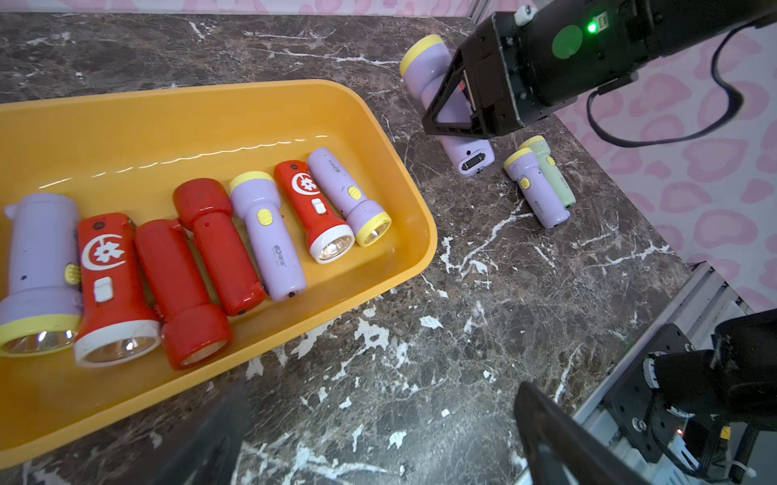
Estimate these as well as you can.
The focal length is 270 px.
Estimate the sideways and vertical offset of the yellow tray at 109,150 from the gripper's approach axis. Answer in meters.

left: 0.262 meters, up: 0.043 meters

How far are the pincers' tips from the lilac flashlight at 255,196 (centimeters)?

22.5 centimeters

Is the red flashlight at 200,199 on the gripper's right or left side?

left

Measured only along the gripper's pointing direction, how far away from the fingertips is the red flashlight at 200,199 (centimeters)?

17.3 centimeters

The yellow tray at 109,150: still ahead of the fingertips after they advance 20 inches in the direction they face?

no

